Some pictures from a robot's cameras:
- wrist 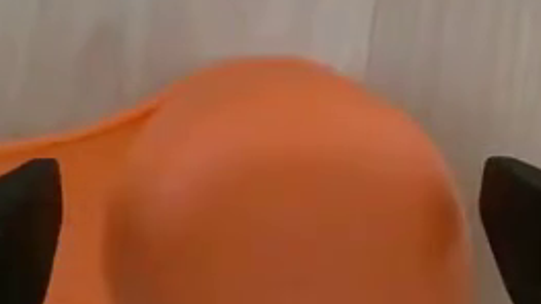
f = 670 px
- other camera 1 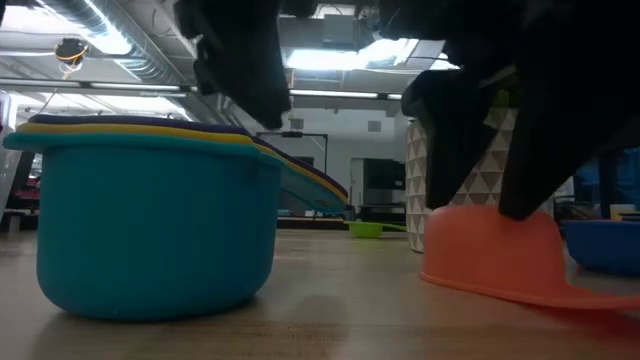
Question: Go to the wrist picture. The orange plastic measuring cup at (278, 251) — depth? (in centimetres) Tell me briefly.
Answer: Maybe 10.7 cm.

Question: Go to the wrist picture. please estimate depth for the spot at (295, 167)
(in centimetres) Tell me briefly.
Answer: 10.8 cm.

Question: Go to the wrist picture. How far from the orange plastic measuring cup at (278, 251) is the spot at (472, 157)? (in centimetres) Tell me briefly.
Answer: Around 6.4 cm.

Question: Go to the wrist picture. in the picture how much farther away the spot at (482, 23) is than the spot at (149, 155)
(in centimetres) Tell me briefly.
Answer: Just about 3.8 cm.

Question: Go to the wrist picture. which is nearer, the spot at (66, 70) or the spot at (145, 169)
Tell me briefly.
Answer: The spot at (145, 169) is closer.

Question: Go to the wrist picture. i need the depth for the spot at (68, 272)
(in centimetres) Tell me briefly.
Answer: It's about 14.0 cm away.

